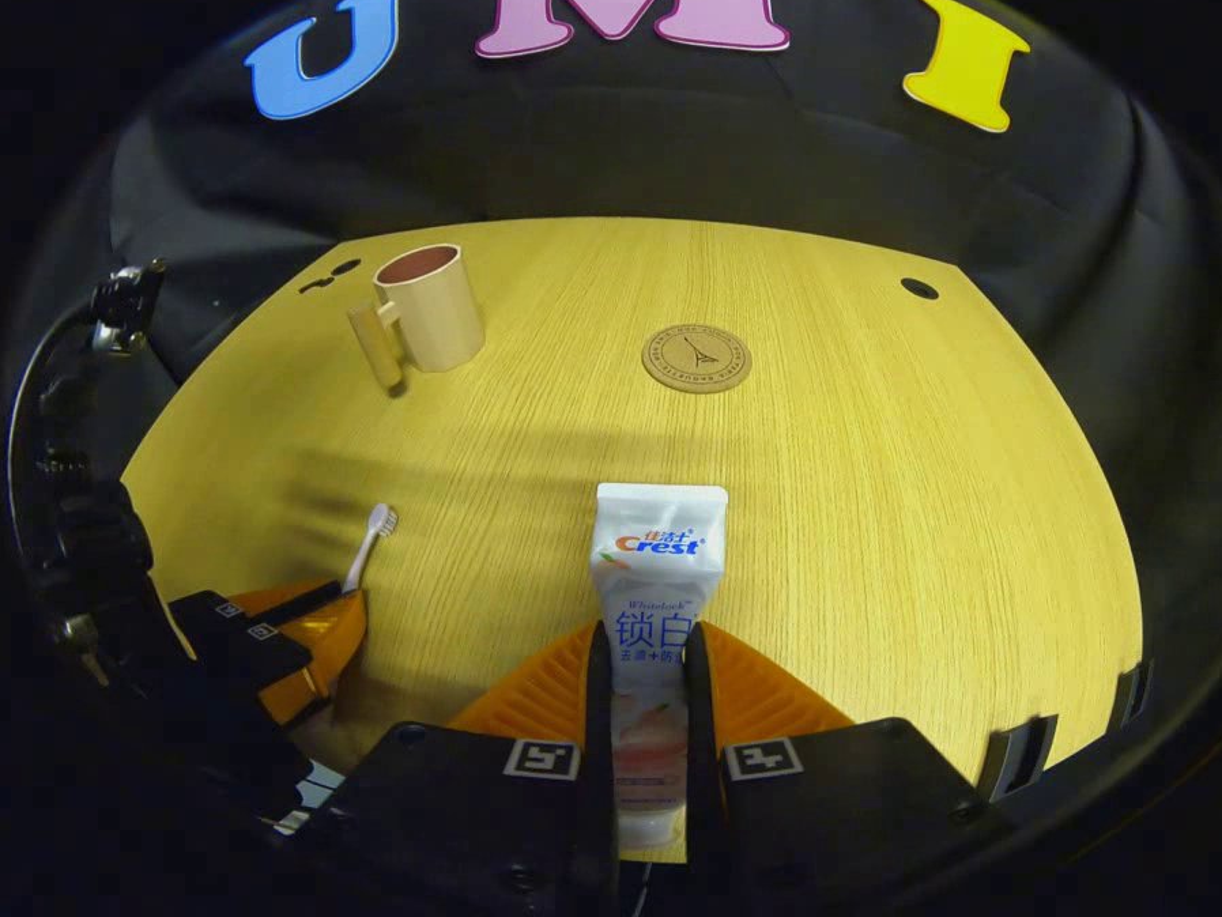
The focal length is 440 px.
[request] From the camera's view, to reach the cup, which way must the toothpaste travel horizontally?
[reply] Left
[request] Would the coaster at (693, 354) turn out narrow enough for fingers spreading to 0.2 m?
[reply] Yes
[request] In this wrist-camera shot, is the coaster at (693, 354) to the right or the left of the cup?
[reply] Right
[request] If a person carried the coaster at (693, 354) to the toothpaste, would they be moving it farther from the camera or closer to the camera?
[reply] Closer
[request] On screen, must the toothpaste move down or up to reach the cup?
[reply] Up
